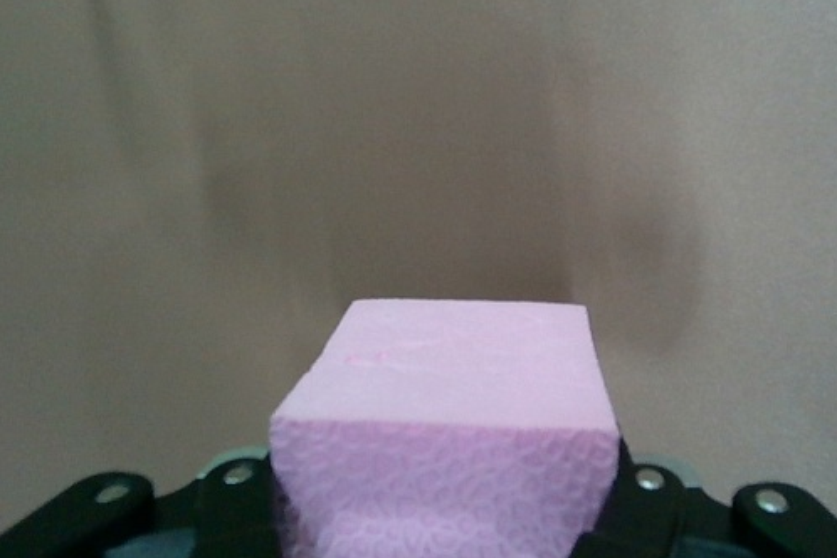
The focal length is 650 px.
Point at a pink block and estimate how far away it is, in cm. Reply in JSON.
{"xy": [442, 446], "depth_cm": 10.5}
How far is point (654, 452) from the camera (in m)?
0.180
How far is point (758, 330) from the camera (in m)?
0.170
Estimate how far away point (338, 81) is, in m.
0.195
